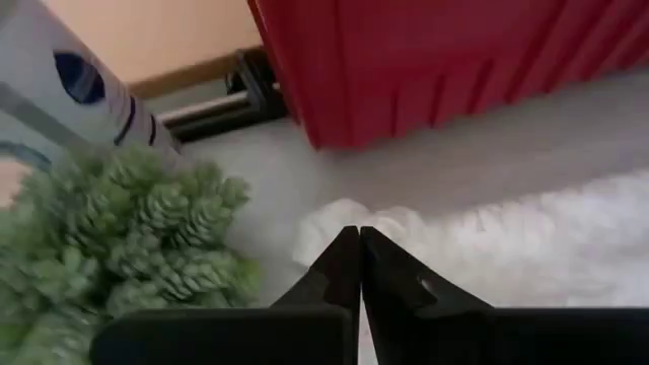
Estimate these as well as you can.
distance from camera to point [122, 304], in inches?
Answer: 5.0
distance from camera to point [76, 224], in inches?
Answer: 5.2
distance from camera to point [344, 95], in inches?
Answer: 7.7
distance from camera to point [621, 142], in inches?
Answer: 9.9
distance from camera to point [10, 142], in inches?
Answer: 6.1
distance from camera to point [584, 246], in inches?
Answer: 8.8
